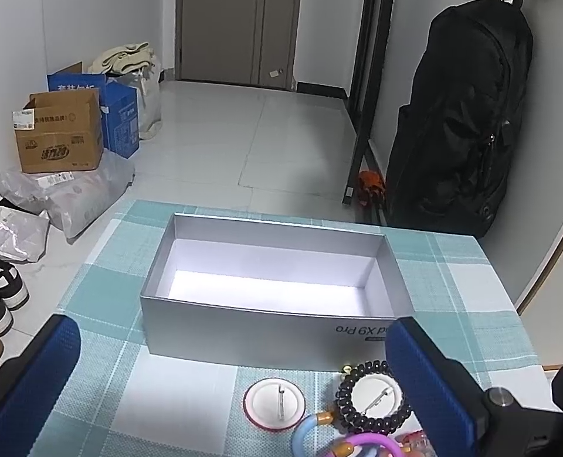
<question>Report the point-to-point distance between point (x=185, y=409) and point (x=287, y=351).
a: 2.6cm
b: 3.8cm
c: 8.0cm
d: 5.5cm</question>
<answer>c: 8.0cm</answer>
<question>Report the point-to-point distance between point (x=481, y=130) and point (x=362, y=273).
a: 16.3cm
b: 65.1cm
c: 32.6cm</question>
<answer>c: 32.6cm</answer>
<question>Report the point-to-point distance between point (x=58, y=283) and point (x=391, y=74).
a: 226.8cm
b: 134.8cm</question>
<answer>b: 134.8cm</answer>
<question>Is point (x=185, y=409) or point (x=391, y=74) the nearer one?
a: point (x=185, y=409)
b: point (x=391, y=74)</question>
<answer>a: point (x=185, y=409)</answer>
<question>Distance of point (x=60, y=154) from the lens?
a: 52.2cm
b: 93.4cm</question>
<answer>b: 93.4cm</answer>
<question>Depth order question: does point (x=58, y=283) come after point (x=481, y=130) going away from the camera?
a: Yes
b: No</question>
<answer>a: Yes</answer>
<question>What's the range from the camera to point (x=362, y=273)?
a: 17.9cm
b: 105.5cm
c: 32.4cm
d: 58.5cm</question>
<answer>c: 32.4cm</answer>
